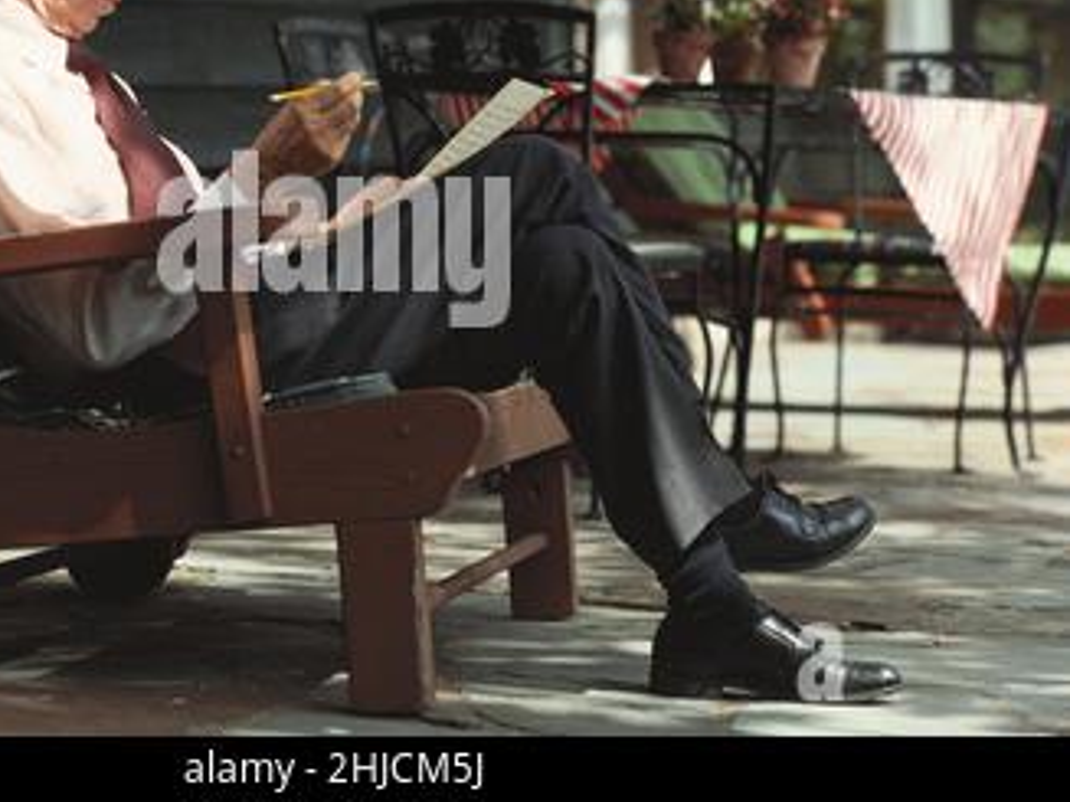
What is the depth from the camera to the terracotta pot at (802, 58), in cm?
1243.9
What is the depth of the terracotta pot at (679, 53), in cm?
1254.7
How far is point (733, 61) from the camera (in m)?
12.539
